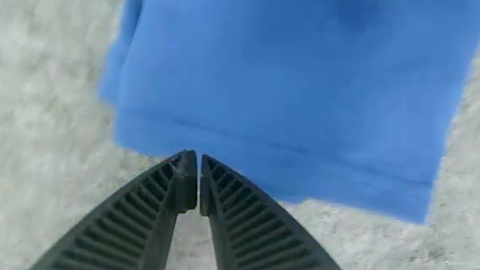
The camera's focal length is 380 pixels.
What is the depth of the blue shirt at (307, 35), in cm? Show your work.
True size ~ 15.8 cm
Endpoints: (125, 4), (471, 63)
Apparent size = sqrt((471 - 125)**2 + (63 - 4)**2) = 351 px
Distance from the camera = focal length * true size / apparent size = 380 * 15.8 / 351 = 17.1 cm
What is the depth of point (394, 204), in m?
0.173
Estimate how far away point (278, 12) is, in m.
0.168
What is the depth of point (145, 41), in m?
0.167
